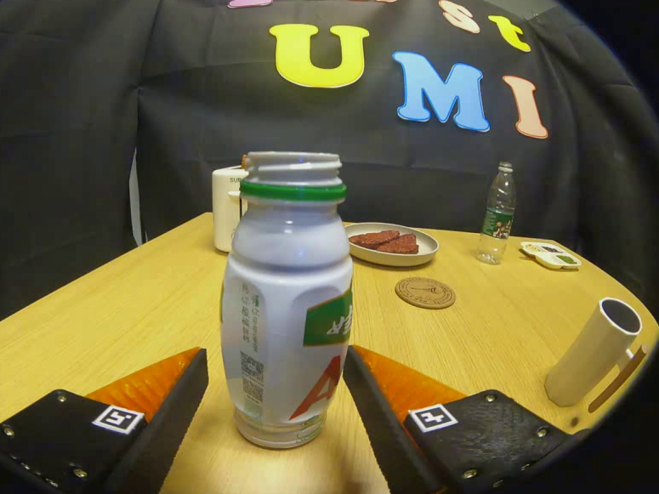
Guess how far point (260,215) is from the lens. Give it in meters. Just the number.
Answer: 0.096
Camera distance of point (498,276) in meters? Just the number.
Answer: 0.442
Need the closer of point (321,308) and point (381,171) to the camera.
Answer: point (321,308)
